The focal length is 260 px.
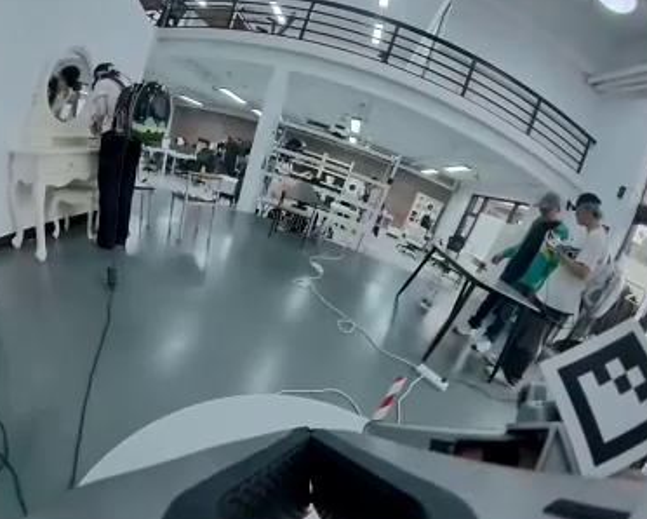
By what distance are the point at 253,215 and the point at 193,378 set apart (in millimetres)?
3909

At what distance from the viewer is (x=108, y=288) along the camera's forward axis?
1.49 m

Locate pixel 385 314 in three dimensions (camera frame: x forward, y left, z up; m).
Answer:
(2.603, -0.633, -0.550)

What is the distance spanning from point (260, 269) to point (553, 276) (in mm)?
2715

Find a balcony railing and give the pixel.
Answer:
(362, 32)

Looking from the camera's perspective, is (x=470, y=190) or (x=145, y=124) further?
(x=470, y=190)

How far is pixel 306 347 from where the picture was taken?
5.540ft

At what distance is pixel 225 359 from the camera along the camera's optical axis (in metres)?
1.34

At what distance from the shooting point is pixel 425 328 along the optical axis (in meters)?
2.62

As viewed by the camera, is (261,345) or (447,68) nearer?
(261,345)

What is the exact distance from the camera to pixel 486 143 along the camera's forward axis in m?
3.84

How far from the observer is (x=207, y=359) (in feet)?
4.23

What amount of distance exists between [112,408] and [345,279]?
2.66 m

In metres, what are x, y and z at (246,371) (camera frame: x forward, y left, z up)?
(1.312, 0.423, -0.609)

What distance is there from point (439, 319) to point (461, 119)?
3.16 metres

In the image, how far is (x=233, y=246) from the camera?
9.817 ft

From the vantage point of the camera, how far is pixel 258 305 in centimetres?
197.3

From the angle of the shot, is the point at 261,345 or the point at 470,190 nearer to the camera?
the point at 261,345
